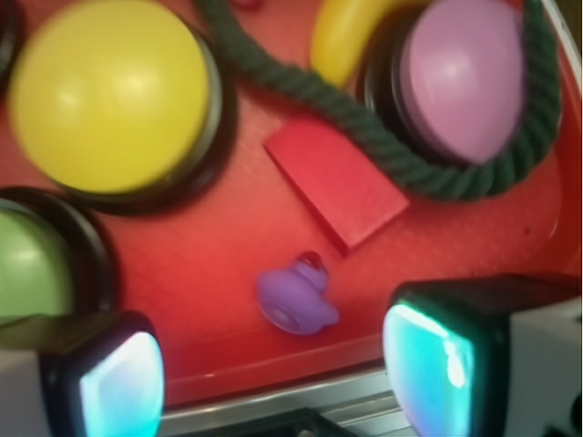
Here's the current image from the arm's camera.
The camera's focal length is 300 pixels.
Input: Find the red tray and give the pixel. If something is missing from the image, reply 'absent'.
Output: x=209, y=263
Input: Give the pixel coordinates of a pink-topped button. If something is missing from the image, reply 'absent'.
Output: x=465, y=78
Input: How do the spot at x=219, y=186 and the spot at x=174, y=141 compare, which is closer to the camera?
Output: The spot at x=174, y=141
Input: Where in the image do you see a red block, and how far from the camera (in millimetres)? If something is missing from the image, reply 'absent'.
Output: x=335, y=192, 118 mm
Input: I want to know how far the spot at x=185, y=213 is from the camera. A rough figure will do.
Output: Around 131 mm
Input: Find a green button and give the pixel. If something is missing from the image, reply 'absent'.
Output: x=32, y=269
